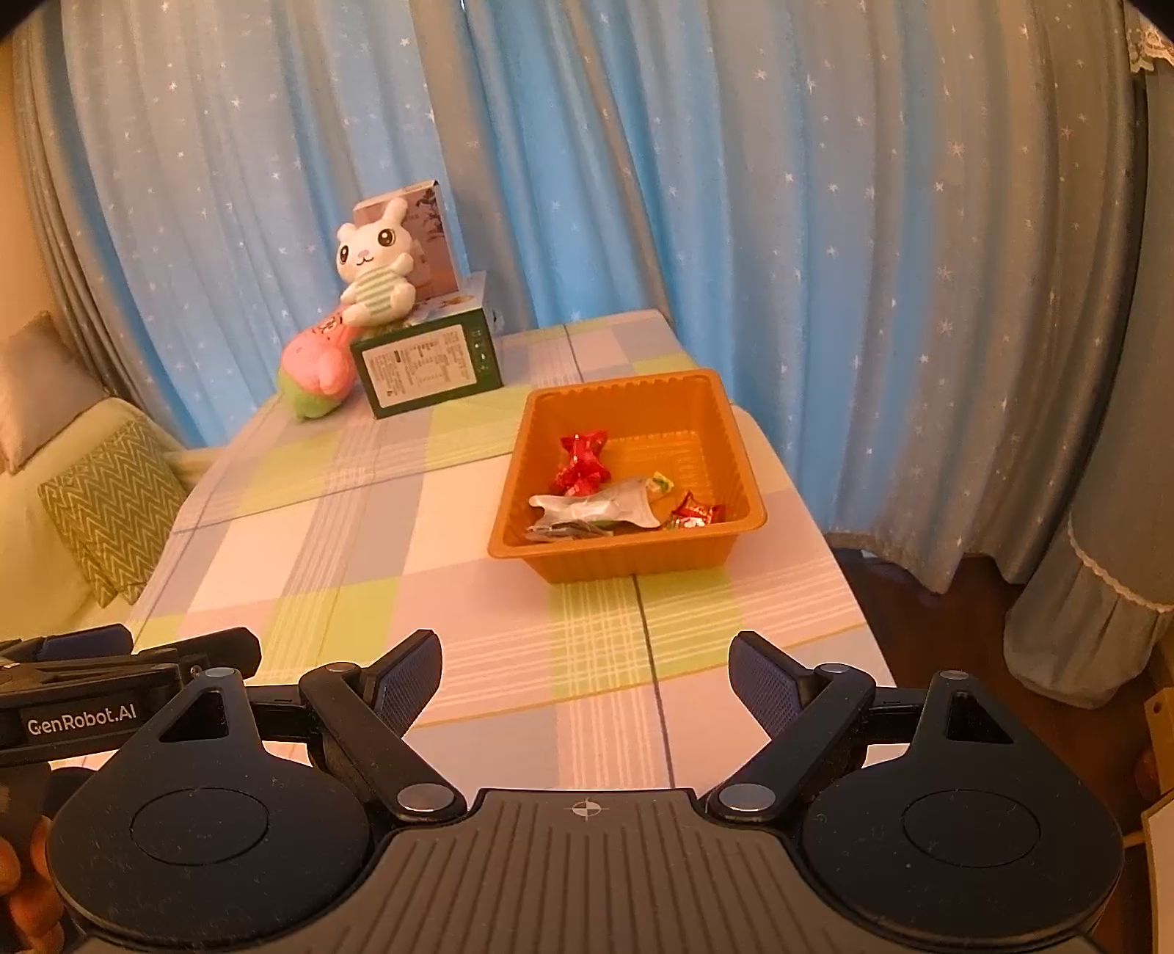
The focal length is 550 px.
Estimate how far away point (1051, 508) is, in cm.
97.9
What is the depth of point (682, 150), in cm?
80.3
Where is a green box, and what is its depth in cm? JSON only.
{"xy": [425, 362], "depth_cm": 75.2}
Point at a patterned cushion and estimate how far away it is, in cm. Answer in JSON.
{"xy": [111, 508], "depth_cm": 103.9}
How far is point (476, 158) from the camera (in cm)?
79.6
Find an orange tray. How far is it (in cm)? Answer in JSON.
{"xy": [674, 425], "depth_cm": 62.0}
